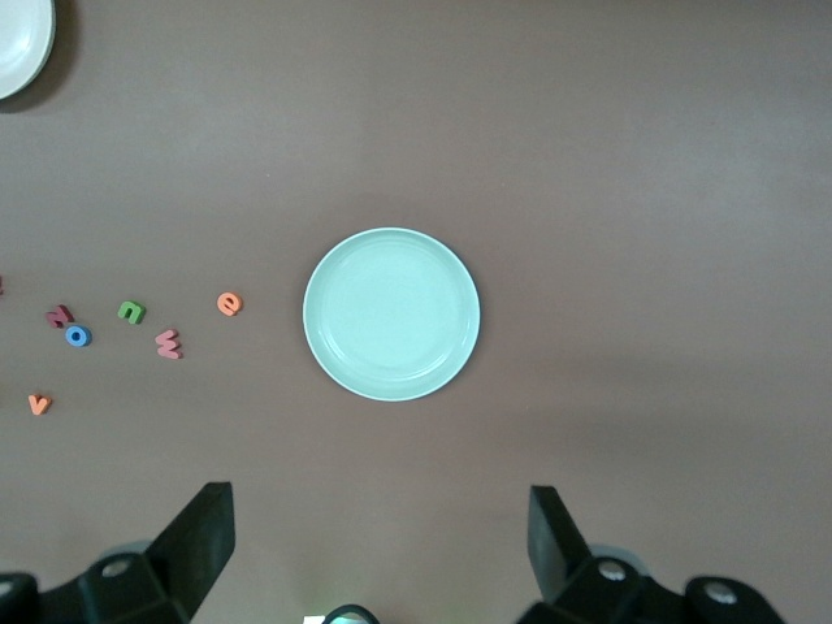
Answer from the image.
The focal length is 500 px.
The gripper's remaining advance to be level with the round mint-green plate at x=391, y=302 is 42.5 cm.
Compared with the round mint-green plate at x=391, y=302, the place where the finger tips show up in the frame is lower.
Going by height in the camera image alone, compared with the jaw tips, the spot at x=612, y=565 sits lower.
